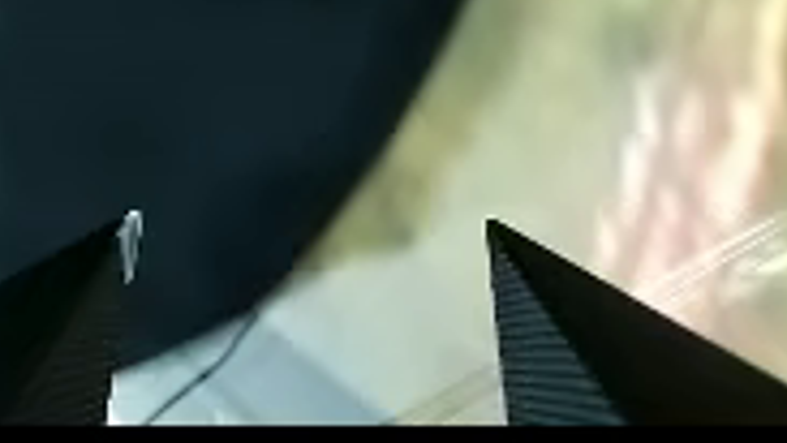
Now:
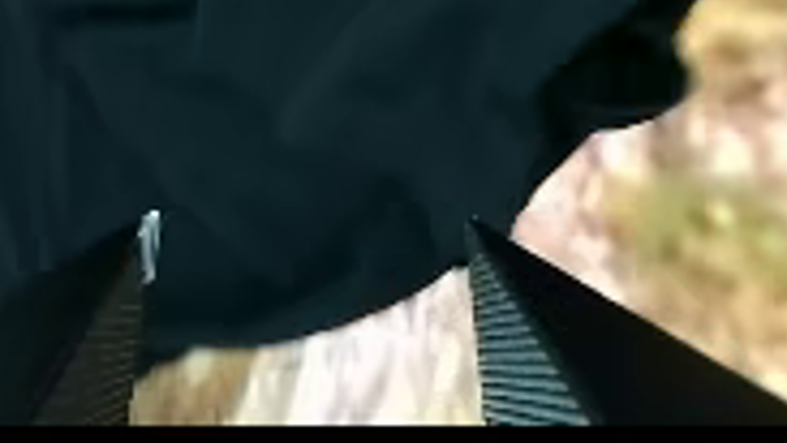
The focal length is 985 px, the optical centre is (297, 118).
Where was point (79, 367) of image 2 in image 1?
on the gripper
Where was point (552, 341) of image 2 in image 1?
on the gripper
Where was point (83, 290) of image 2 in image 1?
on the gripper
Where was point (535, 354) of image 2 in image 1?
on the gripper
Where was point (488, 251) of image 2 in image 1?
on the gripper
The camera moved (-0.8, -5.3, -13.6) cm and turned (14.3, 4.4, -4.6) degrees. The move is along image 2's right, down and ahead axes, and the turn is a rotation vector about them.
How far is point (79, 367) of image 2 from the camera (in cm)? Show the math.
Match in image 1: it moves with the camera, so can't triangulate
Depth ≈ 15.5 cm
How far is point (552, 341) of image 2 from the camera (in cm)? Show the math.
Match in image 1: it moves with the camera, so can't triangulate
Depth ≈ 14.7 cm
